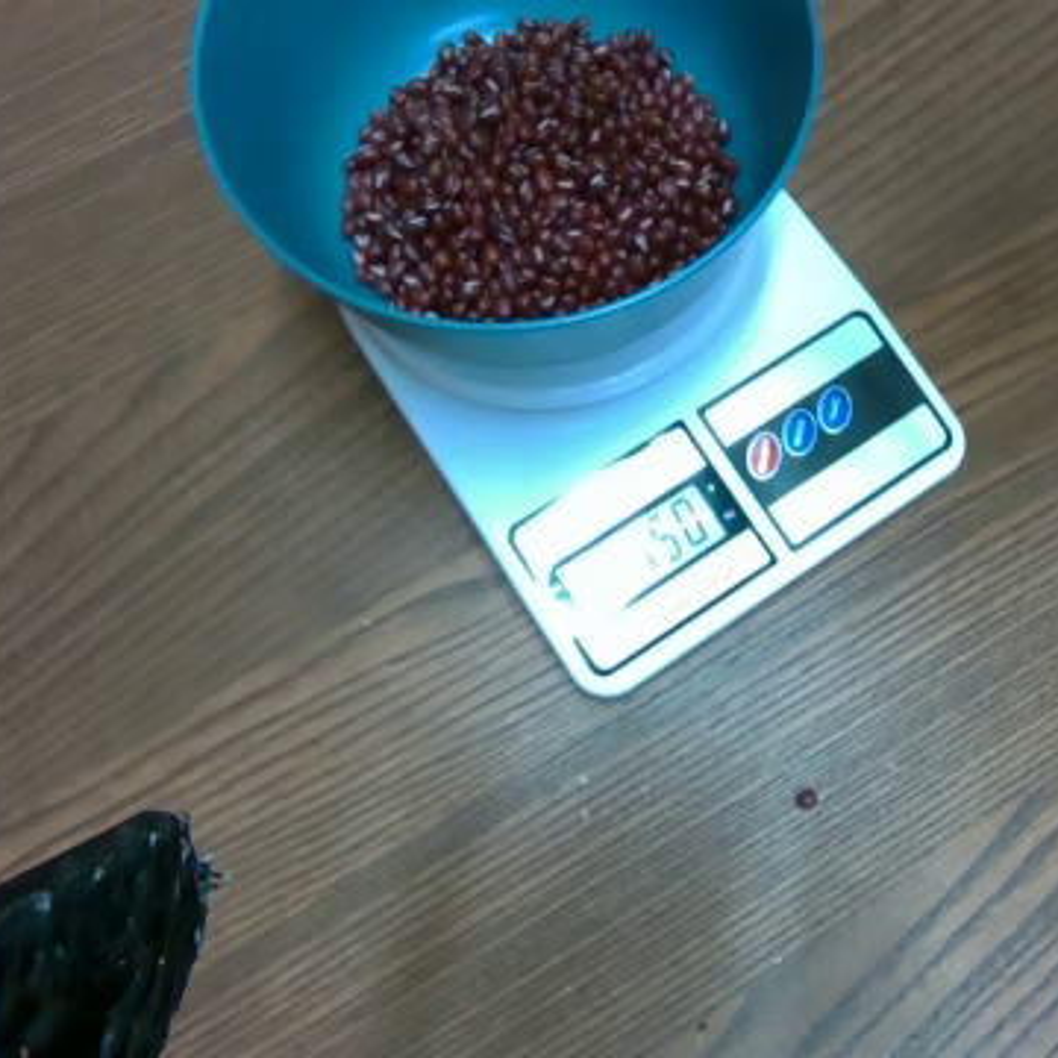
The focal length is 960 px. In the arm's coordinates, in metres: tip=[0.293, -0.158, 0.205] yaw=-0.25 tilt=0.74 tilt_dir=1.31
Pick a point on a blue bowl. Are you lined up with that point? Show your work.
Blue bowl: pixel (301, 60)
Going straight down, the gripper lands at: (654, 833)
Gap right in the picture ≈ -0.109 m
Gap up in the picture ≈ 0.219 m
Picture right, in the arm's axes = (cos(yaw), sin(yaw)) = (cos(-0.25), sin(-0.25)) = (0.969, -0.247)
Picture up, in the arm's axes = (-sin(yaw), cos(yaw)) = (0.247, 0.969)
Move = gap right × picture right + gap up × picture up = -0.109 × (0.969, -0.247) + 0.219 × (0.247, 0.969) = (-0.052, 0.239) m
New position = tip + move = (0.293, -0.158) + (-0.052, 0.239) = (0.241, 0.081) m
Distance to move = √((-0.052)² + 0.239²) = 0.245 m
Lined up (within 0.02 m)? 0.245 ≥ 0.02, so no
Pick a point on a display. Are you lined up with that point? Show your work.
Display: pixel (668, 539)
Going straight down, the gripper lands at: (654, 833)
Gap right in the picture ≈ 0.004 m
Gap up in the picture ≈ 0.090 m
Picture right, in the arm's axes = (cos(yaw), sin(yaw)) = (cos(-0.25), sin(-0.25)) = (0.969, -0.247)
Picture up, in the arm's axes = (-sin(yaw), cos(yaw)) = (0.247, 0.969)
Move = gap right × picture right + gap up × picture up = 0.004 × (0.969, -0.247) + 0.090 × (0.247, 0.969) = (0.026, 0.086) m
New position = tip + move = (0.293, -0.158) + (0.026, 0.086) = (0.319, -0.072) m
Distance to move = √(0.026² + 0.086²) = 0.090 m
Lined up (within 0.02 m)? 0.090 ≥ 0.02, so no
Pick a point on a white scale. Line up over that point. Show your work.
White scale: pixel (668, 480)
Going straight down, the gripper lands at: (654, 833)
Gap right in the picture ≈ 0.003 m
Gap up in the picture ≈ 0.109 m
Picture right, in the arm's axes = (cos(yaw), sin(yaw)) = (cos(-0.25), sin(-0.25)) = (0.969, -0.247)
Picture up, in the arm's axes = (-sin(yaw), cos(yaw)) = (0.247, 0.969)
Move = gap right × picture right + gap up × picture up = 0.003 × (0.969, -0.247) + 0.109 × (0.247, 0.969) = (0.030, 0.105) m
New position = tip + move = (0.293, -0.158) + (0.030, 0.105) = (0.323, -0.053) m
Distance to move = √(0.030² + 0.105²) = 0.109 m
Already lined up (within 0.02 m)? 0.109 ≥ 0.02, so no
